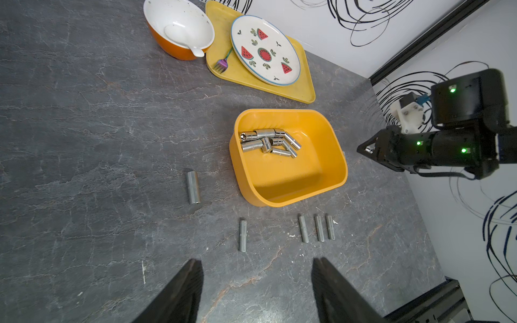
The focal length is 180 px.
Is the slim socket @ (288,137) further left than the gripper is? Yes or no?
no
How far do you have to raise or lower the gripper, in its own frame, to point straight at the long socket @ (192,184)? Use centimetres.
down 6.5 cm
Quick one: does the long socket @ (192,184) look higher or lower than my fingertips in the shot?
higher
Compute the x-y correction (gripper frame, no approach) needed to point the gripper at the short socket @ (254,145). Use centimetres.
left 0.5 cm; down 4.1 cm
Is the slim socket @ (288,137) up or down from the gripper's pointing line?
down
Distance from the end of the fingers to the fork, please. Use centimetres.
39.2 cm
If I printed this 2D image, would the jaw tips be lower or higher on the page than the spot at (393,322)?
higher
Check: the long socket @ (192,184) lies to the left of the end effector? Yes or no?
yes
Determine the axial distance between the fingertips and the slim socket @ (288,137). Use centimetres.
32.1 cm
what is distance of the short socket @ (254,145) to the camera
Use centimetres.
35.1 cm
